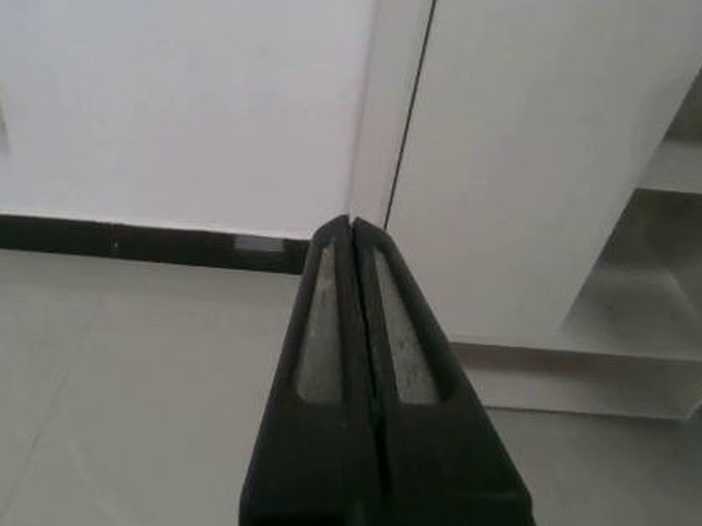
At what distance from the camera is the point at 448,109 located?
1.221 feet

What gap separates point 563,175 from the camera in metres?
0.412

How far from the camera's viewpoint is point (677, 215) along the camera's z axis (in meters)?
0.614

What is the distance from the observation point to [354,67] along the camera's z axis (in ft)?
1.796

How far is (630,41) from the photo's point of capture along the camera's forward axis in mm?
356

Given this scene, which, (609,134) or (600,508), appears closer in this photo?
(609,134)

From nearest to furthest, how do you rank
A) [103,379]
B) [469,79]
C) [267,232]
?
[469,79] → [103,379] → [267,232]

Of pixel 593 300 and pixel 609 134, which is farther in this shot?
pixel 593 300

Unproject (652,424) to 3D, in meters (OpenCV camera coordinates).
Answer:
(0.329, 0.177, 0.624)

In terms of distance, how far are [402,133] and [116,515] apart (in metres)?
0.386

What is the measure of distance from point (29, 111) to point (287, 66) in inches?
10.93

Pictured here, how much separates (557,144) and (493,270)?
4.55 inches

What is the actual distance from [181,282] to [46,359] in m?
0.172

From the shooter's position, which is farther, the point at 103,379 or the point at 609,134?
the point at 103,379

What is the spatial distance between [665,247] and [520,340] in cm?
23.6

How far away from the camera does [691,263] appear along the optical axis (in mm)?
593

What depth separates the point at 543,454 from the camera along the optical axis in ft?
1.860

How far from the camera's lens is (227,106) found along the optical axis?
1.838 feet

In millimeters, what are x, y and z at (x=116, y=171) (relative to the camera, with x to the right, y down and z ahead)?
(-264, -103, 593)

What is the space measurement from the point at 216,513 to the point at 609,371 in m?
0.452

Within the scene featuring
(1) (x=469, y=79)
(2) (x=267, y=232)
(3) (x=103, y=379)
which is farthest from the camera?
(2) (x=267, y=232)

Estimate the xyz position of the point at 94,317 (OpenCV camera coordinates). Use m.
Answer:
(-0.286, 0.060, 0.586)

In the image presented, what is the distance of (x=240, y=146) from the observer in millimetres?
587
